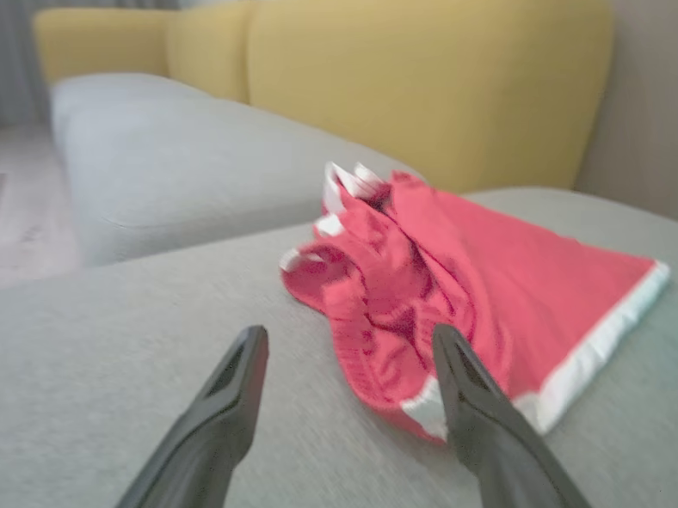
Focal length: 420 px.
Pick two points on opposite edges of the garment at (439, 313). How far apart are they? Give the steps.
Actual size ≈ 19.3 cm
Edges: (283, 258), (598, 369)
Apparent size = √((598 - 283)² + (369 - 258)²) = 334 px
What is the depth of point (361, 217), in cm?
29.6
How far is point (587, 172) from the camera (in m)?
0.852
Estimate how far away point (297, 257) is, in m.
0.265
